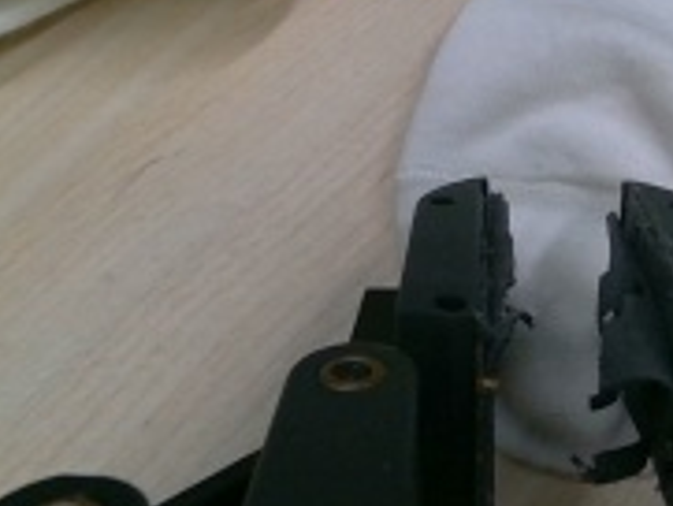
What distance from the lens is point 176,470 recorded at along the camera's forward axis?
111 mm

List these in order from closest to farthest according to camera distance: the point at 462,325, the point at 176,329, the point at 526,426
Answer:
the point at 462,325, the point at 526,426, the point at 176,329

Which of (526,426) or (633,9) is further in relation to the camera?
(633,9)

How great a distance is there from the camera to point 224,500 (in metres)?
0.064

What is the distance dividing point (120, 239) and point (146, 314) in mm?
12

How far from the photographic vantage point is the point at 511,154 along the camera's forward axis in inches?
4.33

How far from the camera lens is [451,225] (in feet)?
0.273

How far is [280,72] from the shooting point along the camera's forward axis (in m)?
0.131

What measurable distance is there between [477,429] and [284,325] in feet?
0.167

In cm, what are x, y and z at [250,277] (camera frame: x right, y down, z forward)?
(-1.1, 0.3, 11.9)

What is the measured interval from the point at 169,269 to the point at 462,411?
6.3 centimetres

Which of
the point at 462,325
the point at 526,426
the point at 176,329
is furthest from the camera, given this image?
the point at 176,329

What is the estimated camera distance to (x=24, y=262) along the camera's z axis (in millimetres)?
124

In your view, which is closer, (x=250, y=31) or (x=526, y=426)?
(x=526, y=426)

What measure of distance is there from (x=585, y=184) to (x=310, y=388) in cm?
5.9

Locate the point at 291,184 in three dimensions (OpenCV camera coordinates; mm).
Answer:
(-6, -10, 123)

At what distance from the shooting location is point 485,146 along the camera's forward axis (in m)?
0.111

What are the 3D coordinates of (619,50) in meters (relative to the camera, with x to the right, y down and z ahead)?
(0.041, -0.029, 0.110)

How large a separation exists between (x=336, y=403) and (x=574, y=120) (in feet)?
0.213

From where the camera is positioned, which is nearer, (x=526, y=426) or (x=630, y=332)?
(x=630, y=332)

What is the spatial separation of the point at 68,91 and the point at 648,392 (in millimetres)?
101

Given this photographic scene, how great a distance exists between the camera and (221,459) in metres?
0.111

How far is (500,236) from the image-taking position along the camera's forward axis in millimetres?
90
